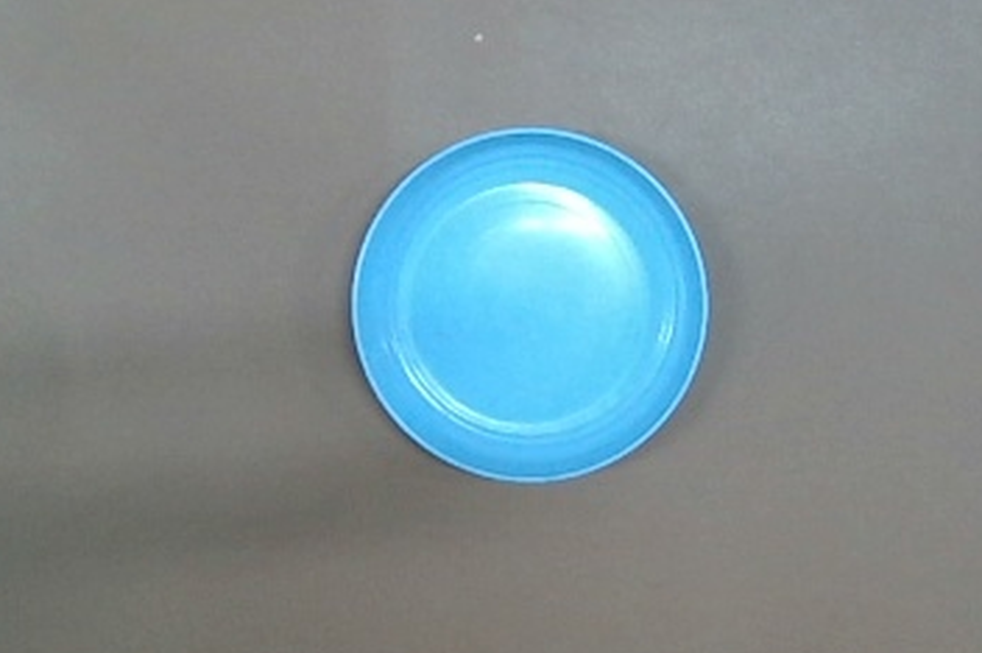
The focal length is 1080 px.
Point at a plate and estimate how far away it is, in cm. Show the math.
Position in the image: (531, 302)
Endpoints: (350, 305), (709, 305)
Span in the image = 709 - 350 = 359 px
Real span ≈ 19.8 cm
Depth = focal length · real span / span in the image = 1080 · 19.8 / 359 = 59.6 cm
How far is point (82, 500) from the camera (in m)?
0.630
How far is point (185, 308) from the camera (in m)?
0.620
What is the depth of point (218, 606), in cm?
63.6
